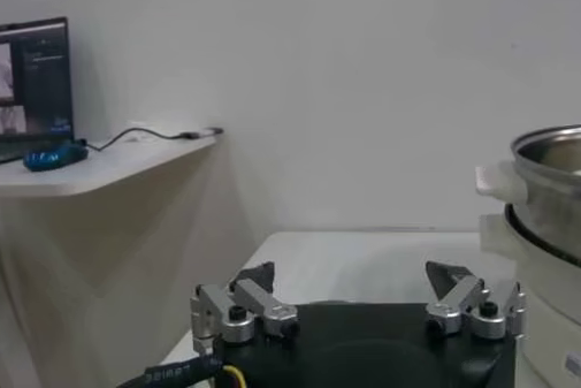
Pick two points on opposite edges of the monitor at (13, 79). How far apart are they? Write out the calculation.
Physical size ≈ 24.5 cm
Edges: (12, 24), (16, 138)
Size in pixels = √((16 - 12)² + (138 - 24)²) = 114 px
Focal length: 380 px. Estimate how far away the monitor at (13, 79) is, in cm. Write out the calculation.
Depth = focal length · physical size / size in pixels = 380 · 24.5 / 114 = 81.7 cm
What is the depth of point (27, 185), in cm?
48.1
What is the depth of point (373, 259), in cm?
64.0
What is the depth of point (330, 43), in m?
0.676
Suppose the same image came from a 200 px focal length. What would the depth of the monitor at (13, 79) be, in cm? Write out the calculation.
Depth = focal length · physical size / size in pixels = 200 · 24.5 / 114 = 43.0 cm
